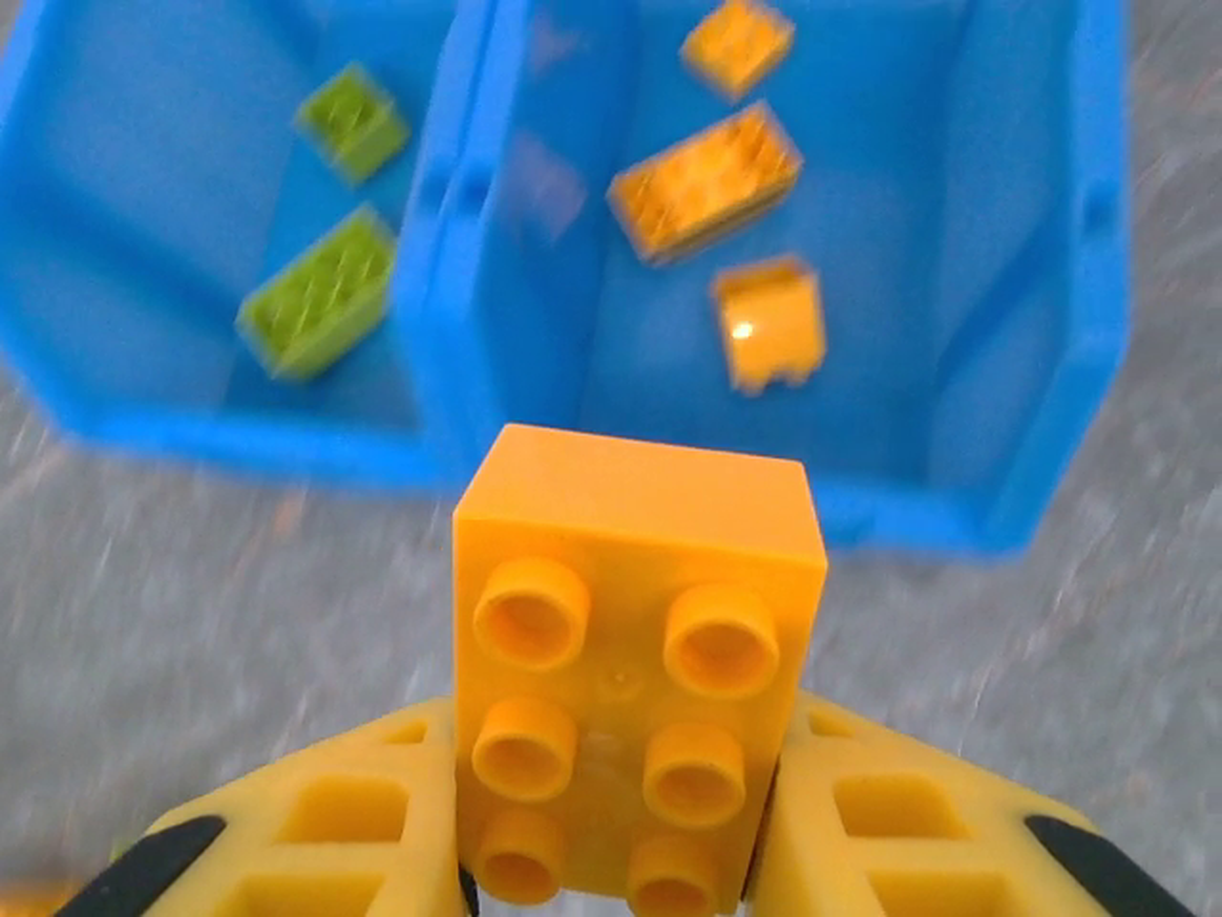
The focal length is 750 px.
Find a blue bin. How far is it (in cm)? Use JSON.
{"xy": [957, 211], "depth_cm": 26.5}
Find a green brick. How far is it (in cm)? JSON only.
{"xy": [312, 314], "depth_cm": 28.6}
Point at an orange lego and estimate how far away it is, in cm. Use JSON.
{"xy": [638, 581], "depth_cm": 6.5}
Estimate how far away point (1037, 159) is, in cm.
18.8
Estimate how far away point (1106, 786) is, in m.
0.227
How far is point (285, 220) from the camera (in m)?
0.323
